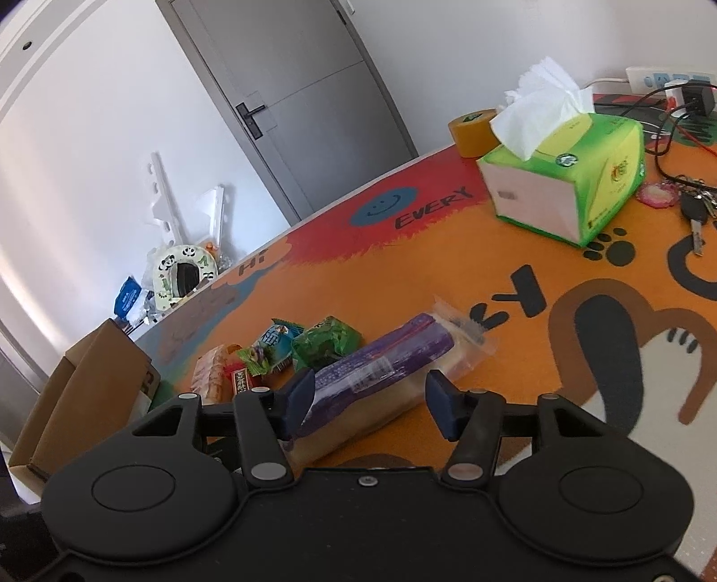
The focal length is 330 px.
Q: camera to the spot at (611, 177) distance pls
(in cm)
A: 18.1 centimetres
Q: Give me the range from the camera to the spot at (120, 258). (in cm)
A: 166.9 centimetres
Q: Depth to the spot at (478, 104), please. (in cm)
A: 98.0 centimetres
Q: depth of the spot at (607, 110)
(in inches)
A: 14.4 inches
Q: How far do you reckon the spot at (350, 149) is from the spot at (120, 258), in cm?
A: 157.5 centimetres
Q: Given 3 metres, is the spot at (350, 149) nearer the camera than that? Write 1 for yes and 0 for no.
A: 1
